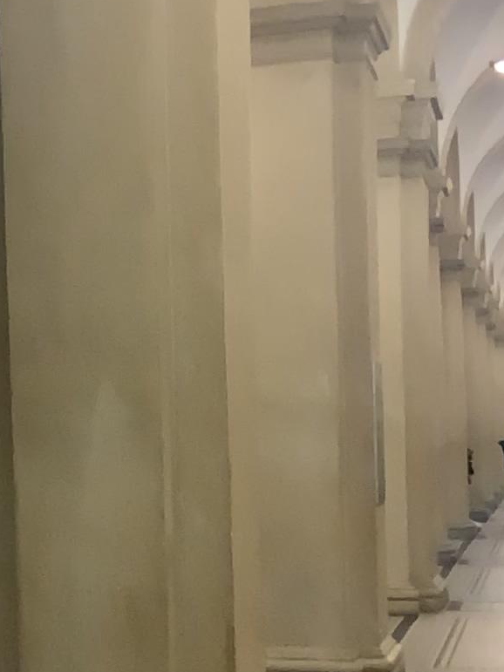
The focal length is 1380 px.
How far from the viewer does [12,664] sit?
4.57m

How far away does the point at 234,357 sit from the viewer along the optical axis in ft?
16.0

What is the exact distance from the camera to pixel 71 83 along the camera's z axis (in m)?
4.68

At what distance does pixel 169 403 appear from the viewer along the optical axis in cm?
454

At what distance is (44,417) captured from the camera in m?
4.64

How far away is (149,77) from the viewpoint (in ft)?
15.6

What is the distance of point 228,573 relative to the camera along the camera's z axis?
472 centimetres

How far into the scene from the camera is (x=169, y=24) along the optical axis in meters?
4.81
